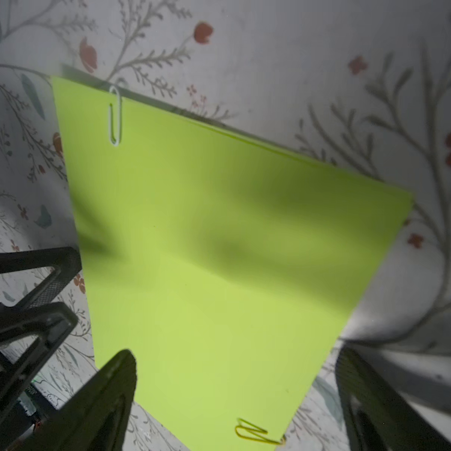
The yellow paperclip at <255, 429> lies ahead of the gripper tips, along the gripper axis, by 13 mm.
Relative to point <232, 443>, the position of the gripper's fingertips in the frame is higher.
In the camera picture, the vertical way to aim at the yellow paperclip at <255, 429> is down.
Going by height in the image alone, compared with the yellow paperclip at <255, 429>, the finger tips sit higher.
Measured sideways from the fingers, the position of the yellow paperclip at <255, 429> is 8 mm right.
